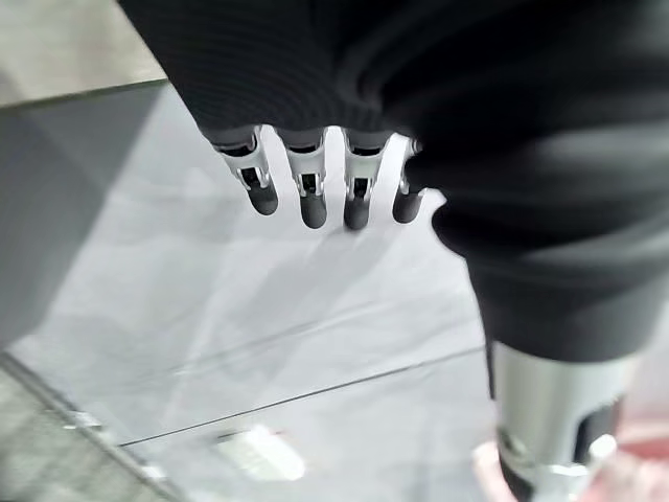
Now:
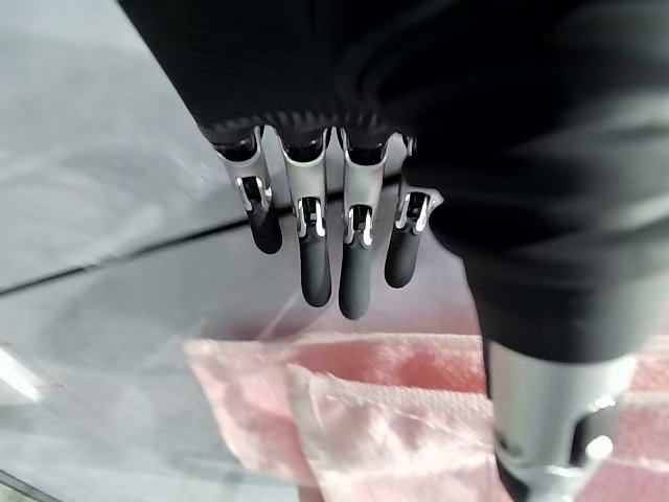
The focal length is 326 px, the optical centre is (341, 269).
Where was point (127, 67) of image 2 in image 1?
[409, 223]
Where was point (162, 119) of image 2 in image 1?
[433, 251]
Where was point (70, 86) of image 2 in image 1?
[363, 243]
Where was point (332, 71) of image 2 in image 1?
on the gripper
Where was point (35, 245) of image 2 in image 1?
[314, 351]
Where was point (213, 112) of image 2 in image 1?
on the gripper
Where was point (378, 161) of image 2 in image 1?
on the gripper
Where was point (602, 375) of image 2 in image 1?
on the gripper
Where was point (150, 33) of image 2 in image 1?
on the gripper
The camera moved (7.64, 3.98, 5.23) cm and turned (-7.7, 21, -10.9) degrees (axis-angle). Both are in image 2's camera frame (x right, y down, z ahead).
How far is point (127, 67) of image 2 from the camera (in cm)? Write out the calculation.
Match in image 1: (409, 223)
Lens distortion: small
With the camera's turn undone = (409, 223) rotated by (7.7, -21, 10.9) degrees = (301, 180)
Parallax in x = 301 - 127 = 174 px
Pixels from centre = 301 - 341 = -40 px
Depth = (focal length × move right - pixels from centre × move ahead) / parallax = (326 × 7.64 - (-40) × 5.23) / 174 = (2490.64 - (-209.2)) / 174 = 2699.84 / 174 = 15.5 cm
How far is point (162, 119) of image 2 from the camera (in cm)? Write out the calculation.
Match in image 1: (433, 251)
Lens distortion: small
With the camera's turn undone = (433, 251) rotated by (7.7, -21, 10.9) degrees = (318, 214)
Parallax in x = 318 - 162 = 156 px
Pixels from centre = 318 - 341 = -23 px
Depth = (focal length × move right - pixels from centre × move ahead) / parallax = (326 × 7.64 - (-23) × 5.23) / 156 = (2490.64 - (-120.29)) / 156 = 2610.93 / 156 = 16.7 cm
